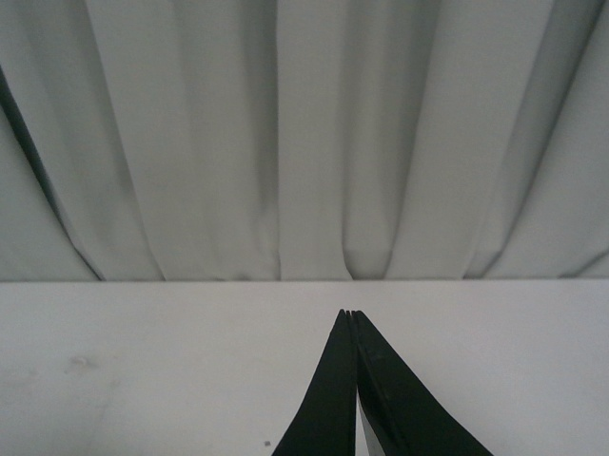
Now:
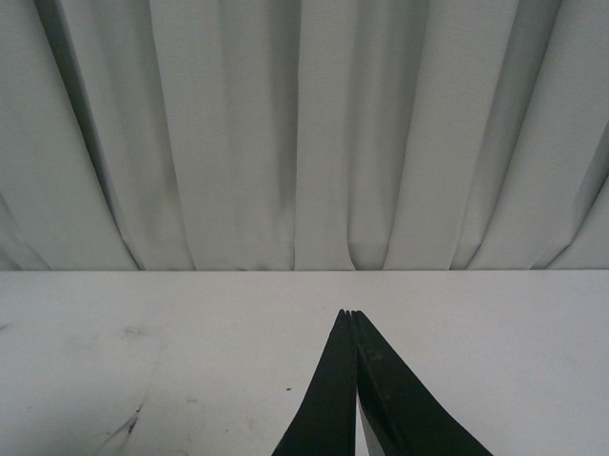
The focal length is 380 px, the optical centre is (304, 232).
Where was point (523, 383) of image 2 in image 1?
[563, 433]
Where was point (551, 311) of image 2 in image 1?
[587, 332]
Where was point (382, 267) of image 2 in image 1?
[383, 276]
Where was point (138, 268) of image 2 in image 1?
[97, 278]
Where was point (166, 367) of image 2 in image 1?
[116, 411]
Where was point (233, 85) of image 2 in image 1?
[192, 52]
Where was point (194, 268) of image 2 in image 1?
[162, 278]
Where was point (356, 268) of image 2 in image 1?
[353, 277]
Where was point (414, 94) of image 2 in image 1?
[429, 66]
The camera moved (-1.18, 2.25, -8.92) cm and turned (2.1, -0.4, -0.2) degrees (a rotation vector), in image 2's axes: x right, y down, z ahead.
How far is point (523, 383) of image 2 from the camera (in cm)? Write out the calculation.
Same point in image 1: (563, 433)
Lens distortion: small
Without the rotation = (563, 433) rotated by (-2.1, 0.4, 0.2) degrees = (572, 453)
Disparity in y = 453 - 383 = 70 px
Pixels from centre = 453 - 232 = 221 px
Depth = (focal length * move down - pixels from centre * move ahead) / disparity = (380 * 2.25 - 221 * (-8.92)) / 70 = (855 - (-1971.32)) / 70 = 2826.32 / 70 = 40.4 cm
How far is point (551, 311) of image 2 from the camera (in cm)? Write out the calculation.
Same point in image 1: (587, 332)
Lens distortion: small
Without the rotation = (587, 332) rotated by (-2.1, 0.4, 0.2) degrees = (594, 349)
Disparity in x = 594 - 551 = 43 px
Pixels from centre = 594 - 304 = 290 px
Depth = (focal length * move right - pixels from centre * move ahead) / disparity = (380 * (-1.18) - 290 * (-8.92)) / 43 = (-448.4 - (-2586.8)) / 43 = 2138.4 / 43 = 49.7 cm
